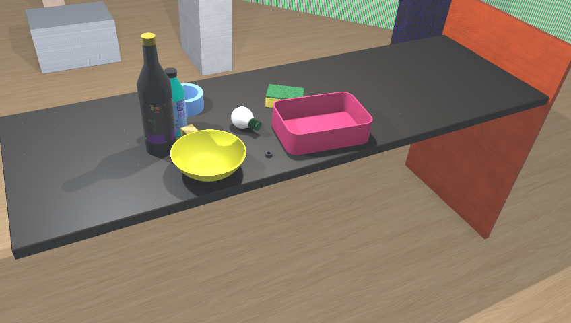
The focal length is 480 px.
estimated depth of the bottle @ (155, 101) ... 1.09 m
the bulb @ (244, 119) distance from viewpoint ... 1.26 m
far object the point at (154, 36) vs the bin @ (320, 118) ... the bin @ (320, 118)
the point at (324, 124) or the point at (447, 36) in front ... the point at (324, 124)
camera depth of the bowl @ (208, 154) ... 1.20 m
